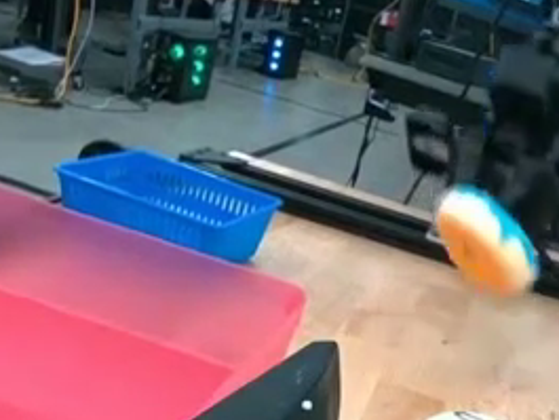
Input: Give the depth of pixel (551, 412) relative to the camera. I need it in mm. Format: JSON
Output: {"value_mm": 463}
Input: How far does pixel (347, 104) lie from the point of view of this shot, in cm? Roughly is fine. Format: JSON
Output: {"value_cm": 493}
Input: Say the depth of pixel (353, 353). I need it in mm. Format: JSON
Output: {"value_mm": 500}
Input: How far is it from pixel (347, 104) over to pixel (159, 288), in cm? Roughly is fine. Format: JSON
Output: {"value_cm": 457}
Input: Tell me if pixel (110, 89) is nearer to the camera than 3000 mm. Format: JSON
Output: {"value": false}
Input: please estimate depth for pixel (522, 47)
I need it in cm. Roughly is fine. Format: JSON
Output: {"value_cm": 47}
